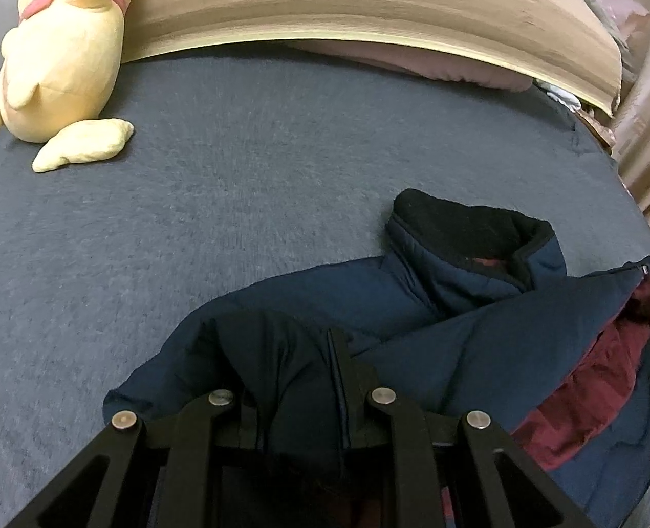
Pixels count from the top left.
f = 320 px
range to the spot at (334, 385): 88 mm
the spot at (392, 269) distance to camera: 203 mm
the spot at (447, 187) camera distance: 289 mm
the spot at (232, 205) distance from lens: 224 mm
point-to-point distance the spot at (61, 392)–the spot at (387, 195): 287 mm
